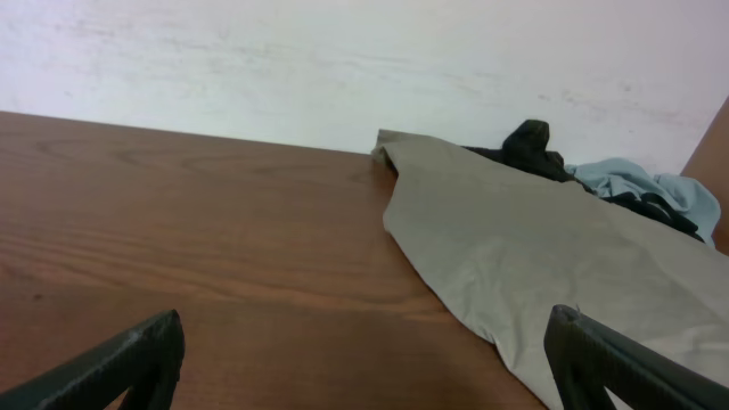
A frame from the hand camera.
Operator: camera to the spot at (65, 123) longer than camera to the spot at (445, 376)?
Robot: yep
Operator: distance from camera to the spot at (88, 357) (cm)? Use a full sentence.
Robot: The z-distance from the camera to the spot at (88, 357) is 6.8 cm.
Operator: how far away is the spot at (432, 279) from the camera in this shot
Give it in cm. Use a full sentence.
Robot: The range from the camera to the spot at (432, 279) is 35.6 cm.
